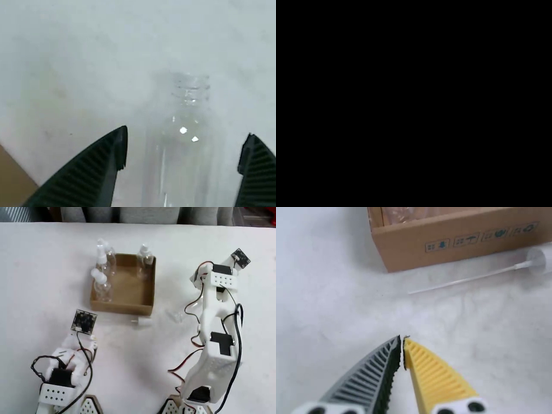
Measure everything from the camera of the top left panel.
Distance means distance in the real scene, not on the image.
The distance from the spot at (x=211, y=190) to the spot at (x=71, y=48) is 5 in.
The spot at (x=211, y=190) appears at a camera distance of 7 in.
The spot at (x=120, y=86) sits 7 in from the camera.
